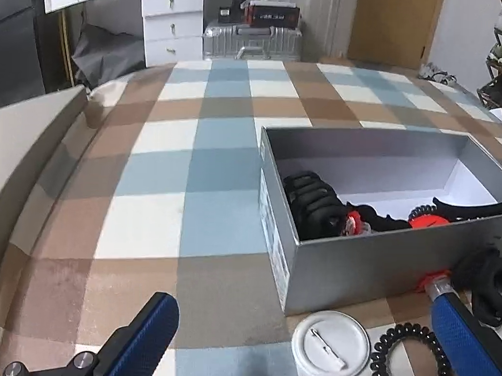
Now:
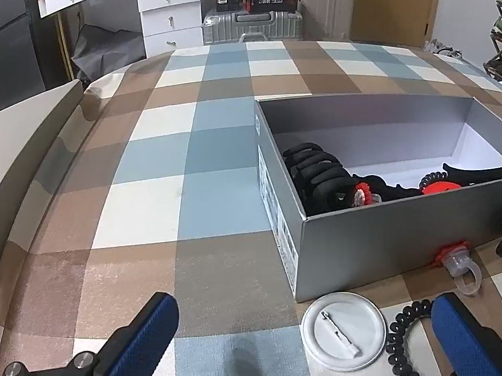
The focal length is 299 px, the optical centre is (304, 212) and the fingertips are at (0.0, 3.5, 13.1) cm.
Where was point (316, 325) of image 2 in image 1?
[306, 340]
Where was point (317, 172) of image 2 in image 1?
[314, 199]
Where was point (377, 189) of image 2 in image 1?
[368, 218]
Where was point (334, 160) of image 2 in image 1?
[330, 189]
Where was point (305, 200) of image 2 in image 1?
[300, 225]
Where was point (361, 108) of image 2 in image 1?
[360, 140]
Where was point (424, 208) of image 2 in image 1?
[411, 240]
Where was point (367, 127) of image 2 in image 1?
[364, 159]
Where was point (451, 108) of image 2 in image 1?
[446, 144]
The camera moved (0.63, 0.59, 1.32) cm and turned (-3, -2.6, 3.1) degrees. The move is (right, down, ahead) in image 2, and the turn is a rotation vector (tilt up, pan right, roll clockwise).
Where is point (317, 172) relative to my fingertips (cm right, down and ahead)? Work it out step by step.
Match in image 1: (314, 199)
Lens distortion: small
Corrected for the turn = (314, 199) rotated by (3, 2.6, -3.1) degrees = (327, 182)
Shift in x = 327 − 317 = 10 px
Pixels from centre = 327 − 304 = 23 px
Depth = (focal length × move right − pixels from centre × move ahead) ÷ shift = (299 × 0.63 − 23 × 1.32) ÷ 10 = (188.37 − 30.36) ÷ 10 = 158.01 ÷ 10 = 15.8 cm
Right of the camera = (x − centre x) × depth ÷ focal length = (317 − 304) × 15.8 ÷ 299 = 0.7 cm
Down from the camera = (y − centre y) × depth ÷ focal length = (172 − 212) × 15.8 ÷ 299 = -2.1 cm
Offset = (right, down, depth) − fingertips = (0.7, -2.1, 15.8) − (0.0, 3.5, 13.1) = (0.7, -5.6, 2.7) cm
Would closing now pinch that exact spot? no
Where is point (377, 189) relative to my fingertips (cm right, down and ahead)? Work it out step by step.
Match in image 1: (368, 218)
Lens distortion: small
Corrected for the turn = (368, 218) rotated by (3, 2.6, -3.1) degrees = (382, 198)
Shift in y = 198 − 189 = 9 px, too small to triangulate
Estimated depth ≈ 18.8 cm
Right of the camera ≈ 4.8 cm
Down from the camera ≈ -1.5 cm
Offset = (right, down, depth) − fingertips = (4.8, -1.5, 18.8) − (0.0, 3.5, 13.1) = (4.8, -5.0, 5.7) cm
Would closing now pinch that exact spot? no
